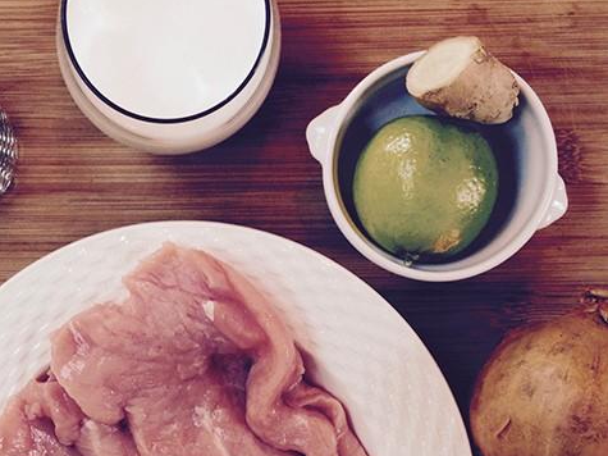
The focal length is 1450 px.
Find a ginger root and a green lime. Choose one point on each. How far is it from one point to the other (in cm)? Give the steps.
Ginger root: pixel (464, 82), depth ≈ 50.3 cm
Green lime: pixel (425, 187), depth ≈ 51.4 cm
Difference across the image ≈ 3.7 cm
Depth difference = 51.4 − 50.3 = 1.1 cm
Distance = √(difference across the image² + depth difference²) = √(3.7² + 1.1²) = 3.9 cm
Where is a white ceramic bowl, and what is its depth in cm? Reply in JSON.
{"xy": [510, 146], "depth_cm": 54.4}
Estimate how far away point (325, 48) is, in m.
0.582
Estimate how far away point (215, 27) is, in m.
0.525
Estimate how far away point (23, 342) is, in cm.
55.2
